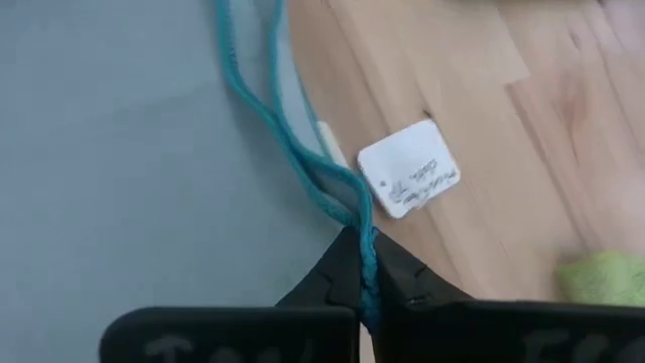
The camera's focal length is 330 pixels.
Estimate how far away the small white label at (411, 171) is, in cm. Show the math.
Physical span ≈ 3.6 cm
Edge pixels: (391, 135), (428, 201)
Apparent span = √((428 − 391)² + (201 − 135)²) = 76 px
Depth = focal length × physical span ÷ apparent span = 330 × 3.6 ÷ 76 = 15.6 cm
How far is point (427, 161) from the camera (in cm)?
16.1
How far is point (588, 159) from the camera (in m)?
0.186
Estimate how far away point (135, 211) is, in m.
0.128
